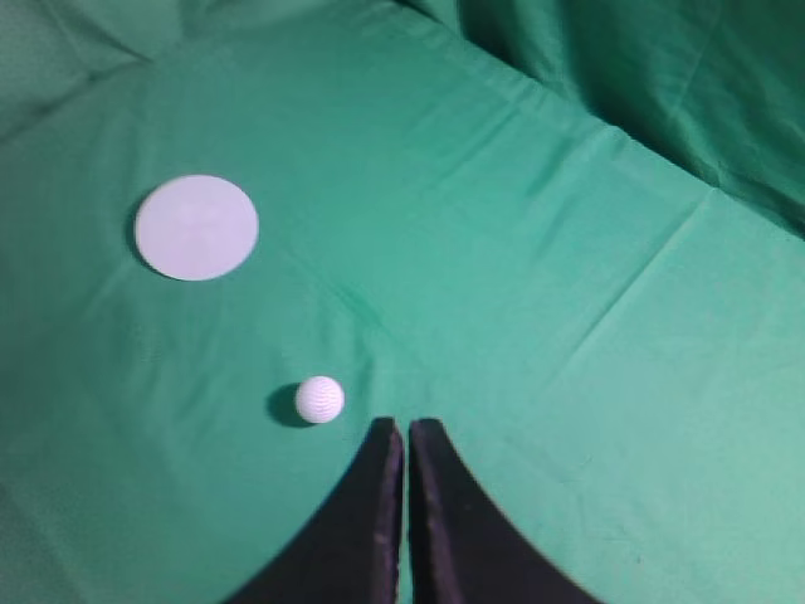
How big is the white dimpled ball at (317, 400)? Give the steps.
Actual span: about 4.0 cm
Opposite edges: (296, 400), (344, 400)
Apparent span = 344 - 296 = 48 px
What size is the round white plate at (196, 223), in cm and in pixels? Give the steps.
Actual span: about 12.9 cm
Opposite edges: (135, 227), (258, 227)
Apparent span = 258 - 135 = 123 px
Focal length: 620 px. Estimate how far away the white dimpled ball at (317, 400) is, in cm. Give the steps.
Distance = focal length * actual span / apparent span = 620 * 4.0 / 48 = 51.7 cm
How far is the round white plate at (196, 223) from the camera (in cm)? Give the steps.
Distance = focal length * actual span / apparent span = 620 * 12.9 / 123 = 65.0 cm
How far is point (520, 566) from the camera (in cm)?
7.0
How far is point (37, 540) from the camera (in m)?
0.501
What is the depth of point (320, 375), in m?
0.574
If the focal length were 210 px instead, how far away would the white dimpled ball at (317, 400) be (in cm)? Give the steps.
Distance = focal length * actual span / apparent span = 210 * 4.0 / 48 = 17.5 cm
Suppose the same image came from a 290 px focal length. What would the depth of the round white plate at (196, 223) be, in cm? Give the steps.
Distance = focal length * actual span / apparent span = 290 * 12.9 / 123 = 30.4 cm
